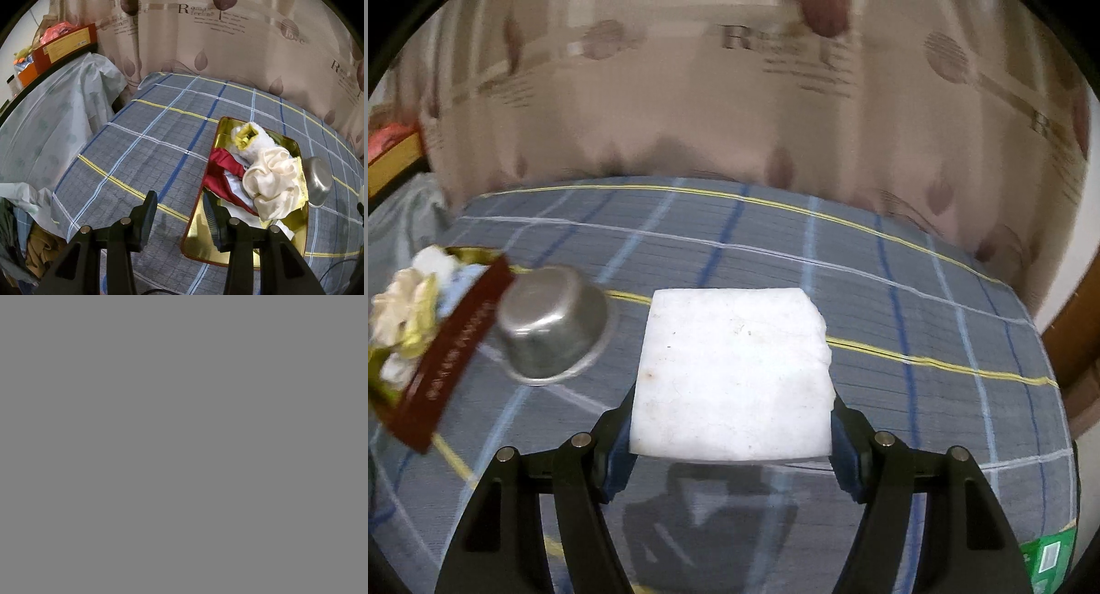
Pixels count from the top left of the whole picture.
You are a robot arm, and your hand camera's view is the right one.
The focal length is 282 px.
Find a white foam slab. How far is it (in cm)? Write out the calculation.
Location: (734, 370)
Endpoints: (636, 374), (830, 374)
Size in the image = 830 − 636 = 194 px
Physical size ≈ 7.0 cm
Depth = focal length × physical size ÷ size in the image = 282 × 7.0 ÷ 194 = 10.2 cm
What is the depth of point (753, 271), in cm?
29.1
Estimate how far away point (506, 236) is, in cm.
32.6
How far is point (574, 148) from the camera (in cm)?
39.7
